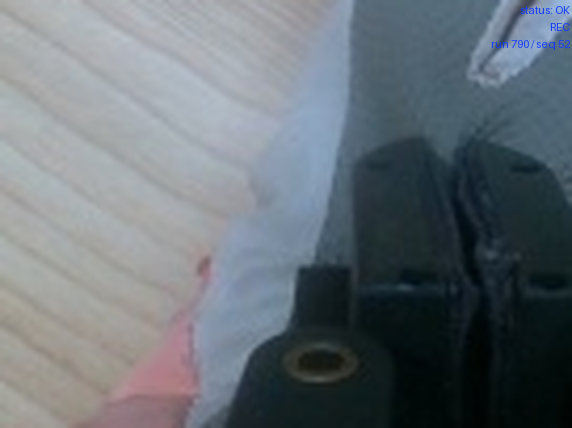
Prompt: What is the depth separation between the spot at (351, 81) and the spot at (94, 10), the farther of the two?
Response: 3.0 cm

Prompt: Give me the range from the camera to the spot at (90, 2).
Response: 15.2 cm

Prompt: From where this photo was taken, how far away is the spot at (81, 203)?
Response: 13.9 cm

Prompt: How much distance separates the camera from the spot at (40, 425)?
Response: 12.7 cm

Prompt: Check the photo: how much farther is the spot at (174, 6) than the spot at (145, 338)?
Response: 2.1 cm

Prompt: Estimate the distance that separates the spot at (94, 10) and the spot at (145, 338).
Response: 5.6 cm

